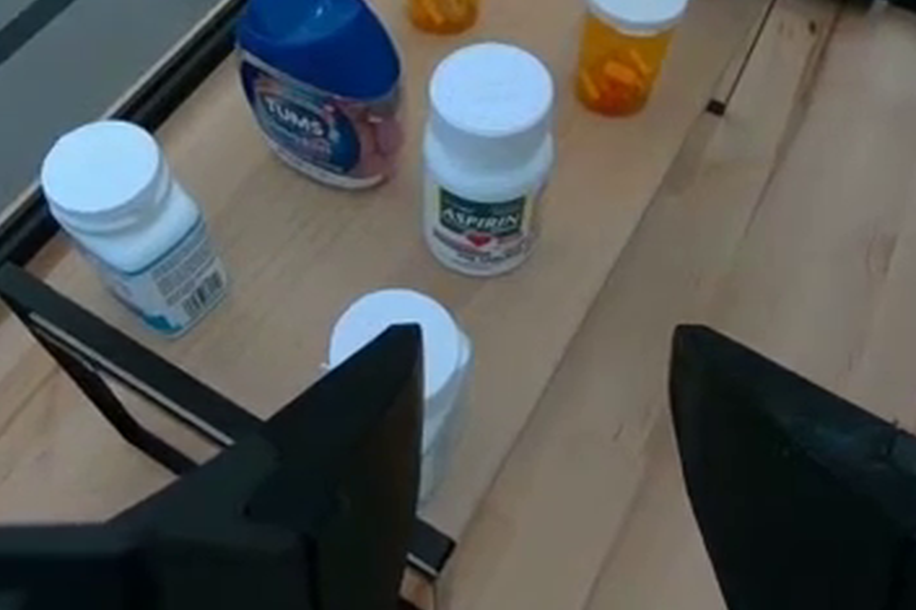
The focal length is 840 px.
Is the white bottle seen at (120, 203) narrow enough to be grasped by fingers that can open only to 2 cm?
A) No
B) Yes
A)

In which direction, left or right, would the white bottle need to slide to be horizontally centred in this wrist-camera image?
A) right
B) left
A)

